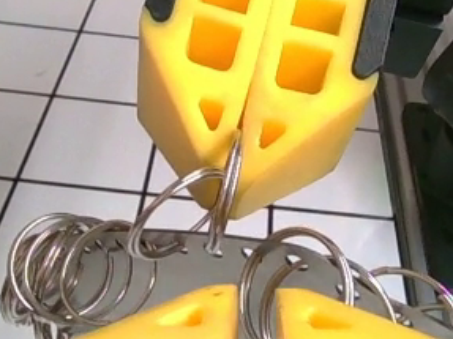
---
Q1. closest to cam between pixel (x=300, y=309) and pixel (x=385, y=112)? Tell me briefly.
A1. Pixel (x=300, y=309) is nearer.

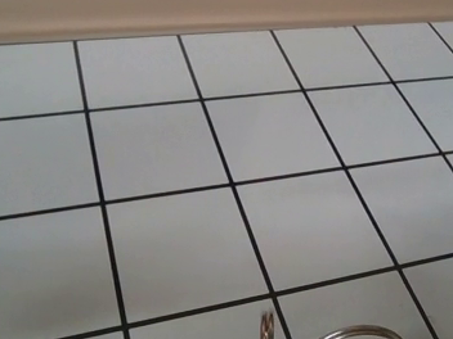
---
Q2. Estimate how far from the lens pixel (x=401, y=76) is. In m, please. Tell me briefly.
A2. Roughly 0.526m from the viewpoint.

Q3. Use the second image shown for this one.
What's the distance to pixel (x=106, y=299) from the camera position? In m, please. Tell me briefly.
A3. Depth: 0.329m.

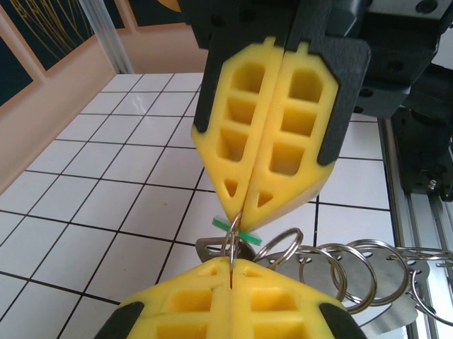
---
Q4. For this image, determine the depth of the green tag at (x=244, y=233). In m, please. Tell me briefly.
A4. Maybe 0.103m.

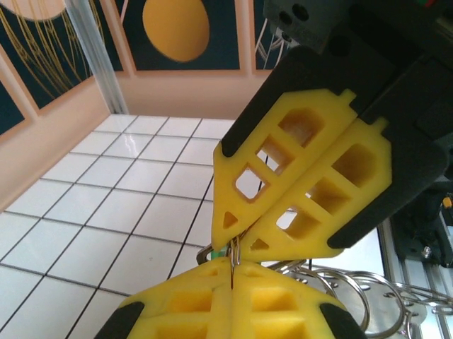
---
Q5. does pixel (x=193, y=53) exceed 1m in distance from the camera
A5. nope

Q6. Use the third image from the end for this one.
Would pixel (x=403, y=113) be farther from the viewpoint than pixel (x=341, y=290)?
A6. yep

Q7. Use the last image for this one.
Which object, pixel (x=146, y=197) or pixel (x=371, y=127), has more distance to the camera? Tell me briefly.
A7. Pixel (x=146, y=197) is further.

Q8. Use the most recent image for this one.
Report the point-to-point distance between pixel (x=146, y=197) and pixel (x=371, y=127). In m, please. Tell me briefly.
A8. My estimate is 0.518m.

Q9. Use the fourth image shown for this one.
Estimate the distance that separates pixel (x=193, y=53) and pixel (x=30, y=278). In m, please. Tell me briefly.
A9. They're about 0.603m apart.

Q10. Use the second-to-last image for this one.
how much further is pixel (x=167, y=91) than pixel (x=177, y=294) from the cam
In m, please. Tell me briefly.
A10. Pixel (x=167, y=91) sits 0.652m further back.

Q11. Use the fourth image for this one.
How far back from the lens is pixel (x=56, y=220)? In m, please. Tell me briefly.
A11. 0.529m from the camera.

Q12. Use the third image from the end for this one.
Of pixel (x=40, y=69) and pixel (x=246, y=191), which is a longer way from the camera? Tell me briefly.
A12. It would be pixel (x=40, y=69).

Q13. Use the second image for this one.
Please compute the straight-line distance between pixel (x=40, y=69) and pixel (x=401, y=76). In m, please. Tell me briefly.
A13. Best guess: 0.350m.

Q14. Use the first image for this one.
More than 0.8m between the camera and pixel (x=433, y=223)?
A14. nope

